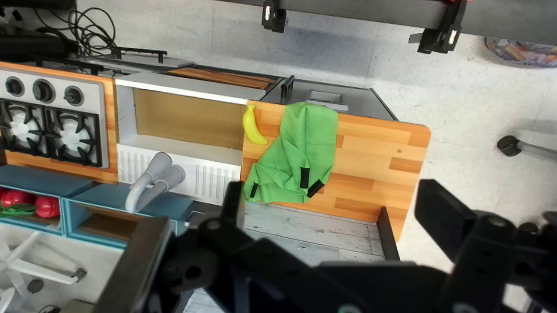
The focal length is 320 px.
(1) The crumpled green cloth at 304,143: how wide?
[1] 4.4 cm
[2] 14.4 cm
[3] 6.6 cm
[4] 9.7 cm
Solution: 2
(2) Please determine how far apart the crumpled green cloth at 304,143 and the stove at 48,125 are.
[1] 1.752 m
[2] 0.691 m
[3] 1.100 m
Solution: 2
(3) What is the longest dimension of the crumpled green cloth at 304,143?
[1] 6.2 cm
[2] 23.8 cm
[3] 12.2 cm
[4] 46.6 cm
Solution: 2
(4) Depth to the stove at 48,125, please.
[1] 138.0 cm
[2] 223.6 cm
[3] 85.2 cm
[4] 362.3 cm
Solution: 3
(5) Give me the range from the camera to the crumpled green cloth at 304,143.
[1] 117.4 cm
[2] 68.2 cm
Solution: 2
